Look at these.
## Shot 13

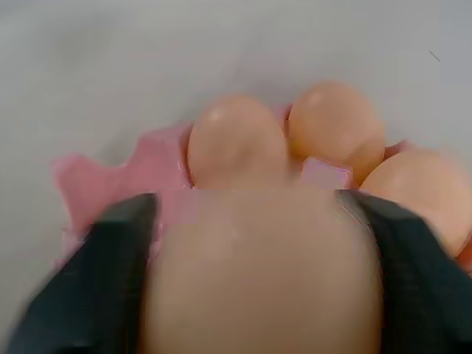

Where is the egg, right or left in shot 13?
Right
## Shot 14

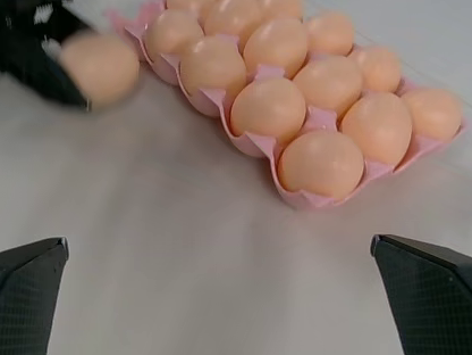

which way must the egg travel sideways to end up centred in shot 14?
Left
